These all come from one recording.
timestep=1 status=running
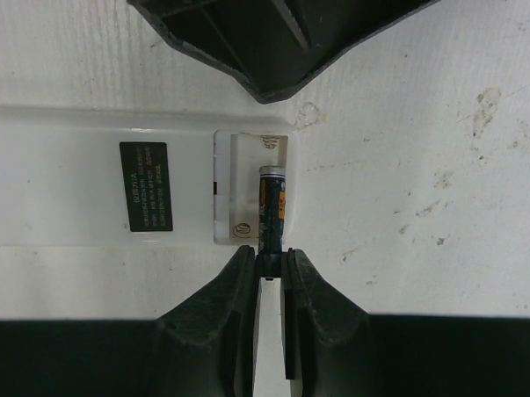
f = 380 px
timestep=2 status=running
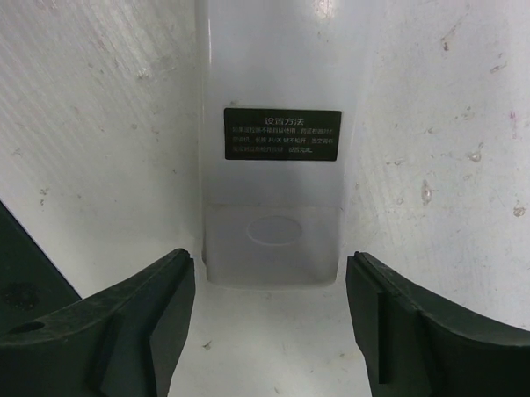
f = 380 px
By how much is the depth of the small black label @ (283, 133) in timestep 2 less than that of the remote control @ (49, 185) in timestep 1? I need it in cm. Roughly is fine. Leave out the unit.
2
